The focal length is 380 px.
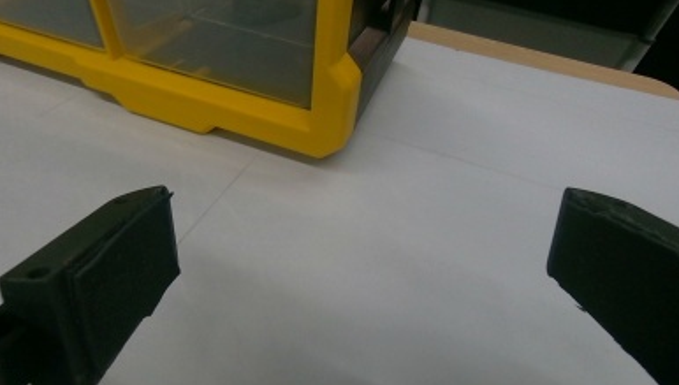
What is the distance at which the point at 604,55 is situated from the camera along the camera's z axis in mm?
1324

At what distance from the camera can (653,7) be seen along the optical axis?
47.66 inches

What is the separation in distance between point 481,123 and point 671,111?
0.16 metres

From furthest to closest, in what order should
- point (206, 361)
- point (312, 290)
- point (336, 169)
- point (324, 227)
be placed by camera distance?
point (336, 169) > point (324, 227) > point (312, 290) > point (206, 361)

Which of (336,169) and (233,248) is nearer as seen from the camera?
(233,248)

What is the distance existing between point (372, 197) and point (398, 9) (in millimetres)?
110

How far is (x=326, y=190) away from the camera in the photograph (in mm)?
185

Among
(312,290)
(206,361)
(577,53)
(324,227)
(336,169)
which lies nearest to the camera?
(206,361)

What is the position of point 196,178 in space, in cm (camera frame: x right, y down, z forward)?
(-6.9, -0.7, 18.1)

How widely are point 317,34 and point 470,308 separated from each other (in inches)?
4.80

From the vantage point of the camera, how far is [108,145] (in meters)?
0.19

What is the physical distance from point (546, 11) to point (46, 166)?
61.21 inches

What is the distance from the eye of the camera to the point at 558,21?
1.32 meters

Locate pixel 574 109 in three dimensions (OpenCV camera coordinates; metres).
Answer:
(0.165, -0.058, 0.270)

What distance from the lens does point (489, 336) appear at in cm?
14.1

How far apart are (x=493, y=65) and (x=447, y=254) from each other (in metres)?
0.20

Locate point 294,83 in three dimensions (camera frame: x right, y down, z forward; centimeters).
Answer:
(-2.1, -5.1, 17.7)

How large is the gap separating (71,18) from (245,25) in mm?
106

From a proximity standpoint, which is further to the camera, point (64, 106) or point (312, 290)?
point (64, 106)

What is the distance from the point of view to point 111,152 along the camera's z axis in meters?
0.19

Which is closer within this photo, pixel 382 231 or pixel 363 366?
pixel 363 366

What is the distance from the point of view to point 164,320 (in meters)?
0.13

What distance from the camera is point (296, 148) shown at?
0.612ft
